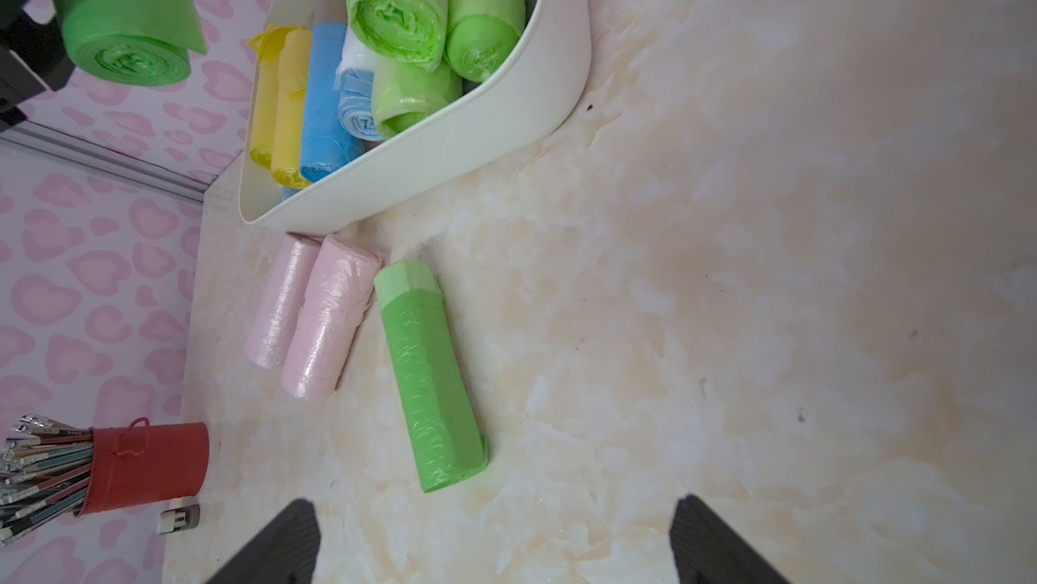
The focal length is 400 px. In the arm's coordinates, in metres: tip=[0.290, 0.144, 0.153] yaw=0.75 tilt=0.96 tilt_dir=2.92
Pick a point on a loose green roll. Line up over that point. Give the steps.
Loose green roll: at (431, 380)
Where the gripper would land: (665, 468)
Error right in the picture ≈ -0.130 m
Error up in the picture ≈ 0.043 m
Picture right, in the arm's axes = (cos(yaw), sin(yaw)) = (cos(0.75), sin(0.75)) = (0.732, 0.682)
Picture up, in the arm's axes = (-sin(yaw), cos(yaw)) = (-0.682, 0.732)
Move = error right * picture right + error up * picture up = -0.130 * (0.732, 0.682) + 0.043 * (-0.682, 0.732) = (-0.124, -0.057) m
Goal = tip + move = (0.290, 0.144) + (-0.124, -0.057) = (0.166, 0.087) m
Length of the move = sqrt((-0.124)^2 + (-0.057)^2) = 0.136 m
Lined up before the move (within 0.02 m)? 0.136 >= 0.02, so no
